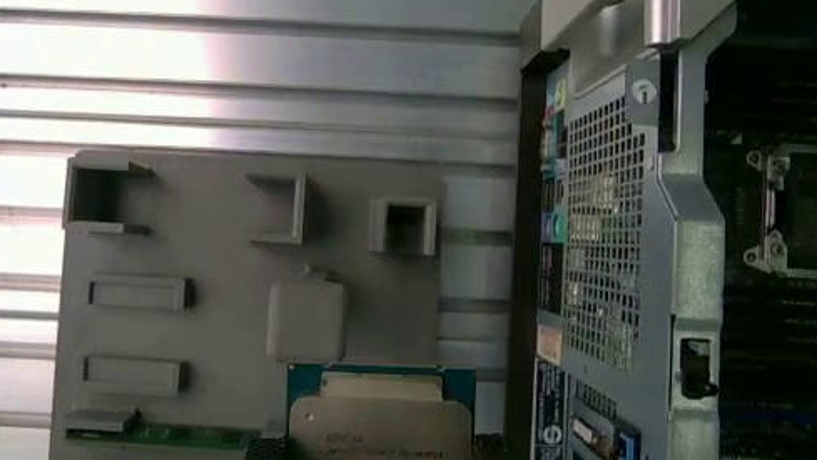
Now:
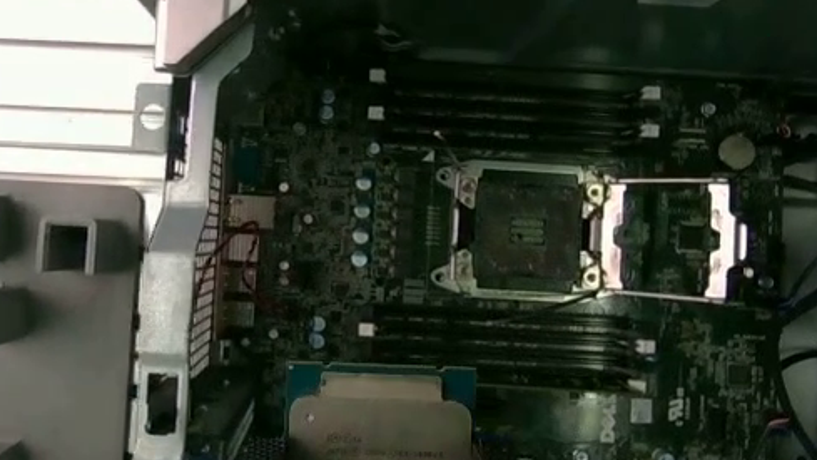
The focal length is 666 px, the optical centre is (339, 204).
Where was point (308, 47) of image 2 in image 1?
hidden
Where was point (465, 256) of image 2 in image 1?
[776, 237]
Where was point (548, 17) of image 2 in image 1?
out of view
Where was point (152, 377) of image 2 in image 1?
[684, 342]
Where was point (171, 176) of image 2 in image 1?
[662, 148]
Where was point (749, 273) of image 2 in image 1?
out of view
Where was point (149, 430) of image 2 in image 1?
[684, 393]
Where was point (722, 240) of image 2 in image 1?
out of view
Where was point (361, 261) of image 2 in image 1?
hidden
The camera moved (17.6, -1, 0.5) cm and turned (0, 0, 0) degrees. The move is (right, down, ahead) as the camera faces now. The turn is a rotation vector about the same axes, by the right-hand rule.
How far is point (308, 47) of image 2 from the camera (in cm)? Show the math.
In image 1: hidden, so can't triangulate
Depth by eye ≈ 35.2 cm
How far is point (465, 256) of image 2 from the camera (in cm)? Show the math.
In image 1: (776, 237)
Lens distortion: small
Without the rotation = (776, 237) rotated by (0, 0, 0) degrees = (776, 237)
Disparity in x = 776 − 465 = 311 px
Pixels from centre = 776 − 339 = 437 px
Depth = (focal length × move right − pixels from centre × move ahead) / disparity = (666 × 17.6 − 437 × 0.5) / 311 = (11721.6 − 218.5) / 311 = 11503.1 / 311 = 37.0 cm
